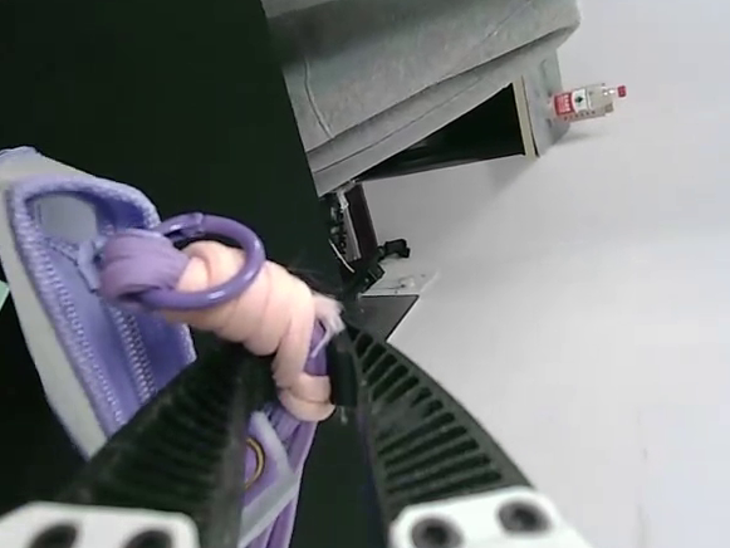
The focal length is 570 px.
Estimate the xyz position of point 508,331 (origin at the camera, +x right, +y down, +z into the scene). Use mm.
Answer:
(312, 124, 1255)

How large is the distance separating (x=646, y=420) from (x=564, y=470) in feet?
0.501

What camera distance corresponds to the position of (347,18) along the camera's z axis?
66.0cm

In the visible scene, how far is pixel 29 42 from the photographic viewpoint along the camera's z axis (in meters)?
0.316

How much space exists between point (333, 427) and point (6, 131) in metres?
0.364

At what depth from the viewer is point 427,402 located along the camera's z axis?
0.350 feet

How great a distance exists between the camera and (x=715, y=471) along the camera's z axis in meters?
0.738

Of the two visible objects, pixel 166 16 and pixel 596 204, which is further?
pixel 596 204

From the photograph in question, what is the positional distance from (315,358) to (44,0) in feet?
1.055

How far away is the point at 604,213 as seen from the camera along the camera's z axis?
5.201 ft

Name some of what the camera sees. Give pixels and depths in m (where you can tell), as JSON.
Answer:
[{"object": "pink charm", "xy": [284, 317], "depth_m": 0.122}, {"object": "purple ring", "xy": [214, 262]}]

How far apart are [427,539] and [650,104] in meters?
1.819

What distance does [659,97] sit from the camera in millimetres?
1618

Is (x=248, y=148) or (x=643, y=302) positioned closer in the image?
(x=248, y=148)

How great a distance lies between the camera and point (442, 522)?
78mm

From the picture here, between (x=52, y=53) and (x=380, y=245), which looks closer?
(x=52, y=53)

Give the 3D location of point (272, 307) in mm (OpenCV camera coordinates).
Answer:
(-20, 7, 121)

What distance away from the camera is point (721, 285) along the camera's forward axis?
115.2 centimetres
